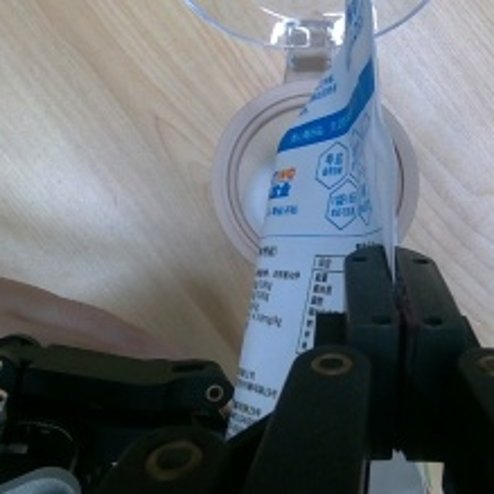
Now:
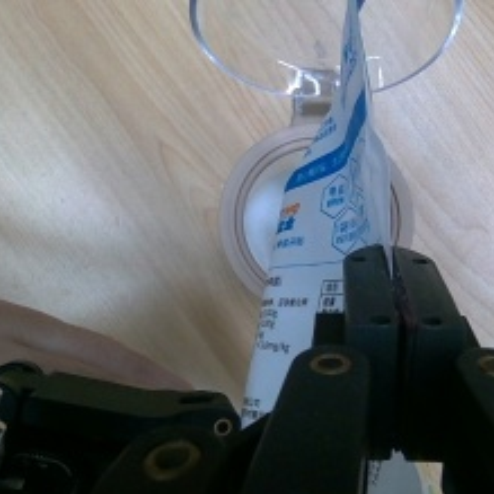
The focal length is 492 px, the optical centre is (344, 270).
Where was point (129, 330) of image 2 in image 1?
[132, 311]
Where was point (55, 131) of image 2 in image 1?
[48, 110]
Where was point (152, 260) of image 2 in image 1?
[152, 239]
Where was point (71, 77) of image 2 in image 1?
[62, 53]
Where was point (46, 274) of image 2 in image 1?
[46, 256]
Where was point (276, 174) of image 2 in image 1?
[269, 134]
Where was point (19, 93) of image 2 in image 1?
[10, 72]
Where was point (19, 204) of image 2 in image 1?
[15, 186]
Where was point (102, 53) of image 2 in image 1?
[93, 26]
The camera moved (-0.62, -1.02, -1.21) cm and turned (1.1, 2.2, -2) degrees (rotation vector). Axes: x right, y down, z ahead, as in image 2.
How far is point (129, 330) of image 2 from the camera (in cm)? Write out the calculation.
In image 1: (132, 311)
Lens distortion: small
Corrected for the turn = (132, 311) rotated by (-1.1, -2.2, 2) degrees = (107, 313)
Shift in x = 107 - 129 = -22 px
Pixels from centre = 107 - 344 = -237 px
Depth = (focal length × move right - pixels from centre × move ahead) / shift = (492 × (-0.62) - (-237) × (-1.21)) / (-22) = (-305.04 - 286.77) / (-22) = -591.81 / (-22) = 26.9 cm
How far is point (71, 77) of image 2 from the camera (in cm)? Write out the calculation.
In image 1: (62, 53)
Lens distortion: small
Corrected for the turn = (62, 53) rotated by (-1.1, -2.2, 2) degrees = (47, 49)
Shift in y = 49 - 77 = -28 px
Pixels from centre = 49 - 270 = -221 px
Depth = (focal length × move down - pixels from centre × move ahead) / shift = (492 × (-1.02) - (-221) × (-1.21)) / (-28) = (-501.84 - 267.41) / (-28) = -769.25 / (-28) = 27.5 cm
